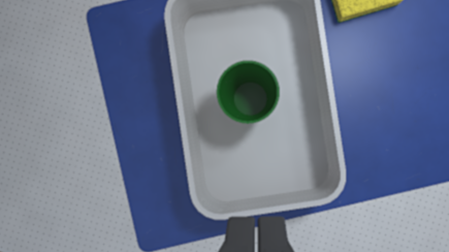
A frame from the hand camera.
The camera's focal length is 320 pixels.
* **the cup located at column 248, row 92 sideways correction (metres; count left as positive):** +0.013
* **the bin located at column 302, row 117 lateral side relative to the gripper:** right
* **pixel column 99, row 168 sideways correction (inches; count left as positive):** +9.1
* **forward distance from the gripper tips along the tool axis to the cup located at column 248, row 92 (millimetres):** 359
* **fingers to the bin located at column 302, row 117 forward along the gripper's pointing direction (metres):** 0.353
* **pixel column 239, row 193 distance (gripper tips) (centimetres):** 35.8
